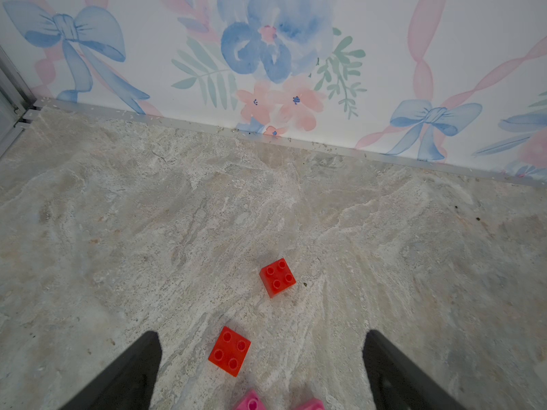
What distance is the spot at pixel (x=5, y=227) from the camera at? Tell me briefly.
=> From the viewpoint of this photo, the spot at pixel (x=5, y=227) is 25.1cm away.
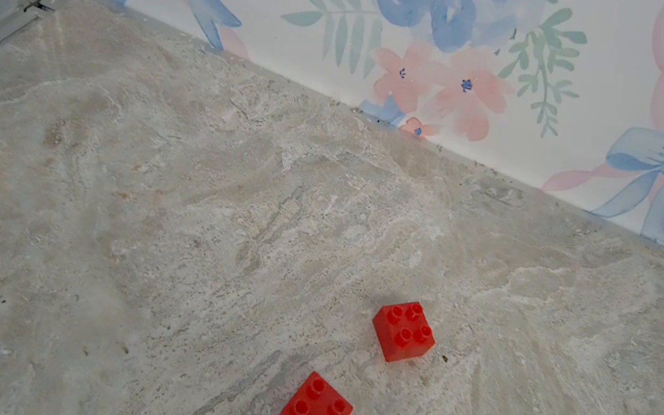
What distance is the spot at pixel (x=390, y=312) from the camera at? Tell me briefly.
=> From the viewpoint of this photo, the spot at pixel (x=390, y=312) is 29.8cm away.
